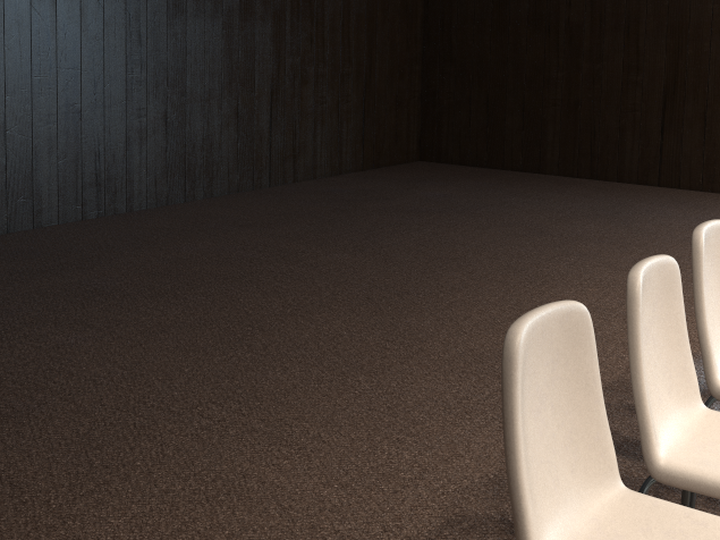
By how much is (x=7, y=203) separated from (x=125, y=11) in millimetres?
1713

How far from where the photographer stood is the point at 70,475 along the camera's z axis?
132 inches

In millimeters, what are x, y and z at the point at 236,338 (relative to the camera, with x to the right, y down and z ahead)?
(-580, 315, 4775)

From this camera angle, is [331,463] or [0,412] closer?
[331,463]

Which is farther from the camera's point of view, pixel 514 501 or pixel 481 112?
pixel 481 112

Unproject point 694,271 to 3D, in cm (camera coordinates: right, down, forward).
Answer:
(97, 0, 287)

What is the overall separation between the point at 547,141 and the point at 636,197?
5.13 feet

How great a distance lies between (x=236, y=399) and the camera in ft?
13.2

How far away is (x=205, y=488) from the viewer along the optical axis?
3.28 m

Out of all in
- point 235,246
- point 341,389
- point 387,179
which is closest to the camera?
point 341,389

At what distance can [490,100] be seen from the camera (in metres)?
10.6

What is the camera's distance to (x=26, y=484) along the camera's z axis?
3.28m

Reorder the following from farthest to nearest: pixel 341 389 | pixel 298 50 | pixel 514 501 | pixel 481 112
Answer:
pixel 481 112 → pixel 298 50 → pixel 341 389 → pixel 514 501

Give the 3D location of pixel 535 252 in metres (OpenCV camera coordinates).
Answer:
(1.19, -0.12, 6.73)

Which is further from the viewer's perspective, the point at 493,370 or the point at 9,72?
the point at 9,72

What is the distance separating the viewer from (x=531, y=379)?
2.03 metres

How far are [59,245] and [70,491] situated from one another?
366cm

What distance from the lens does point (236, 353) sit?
4565mm

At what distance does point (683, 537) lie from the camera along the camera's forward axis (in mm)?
2061

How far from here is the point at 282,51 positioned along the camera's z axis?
903 centimetres

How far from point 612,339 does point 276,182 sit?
4.97m

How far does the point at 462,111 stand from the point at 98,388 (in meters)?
7.43

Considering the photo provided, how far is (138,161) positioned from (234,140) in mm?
1100
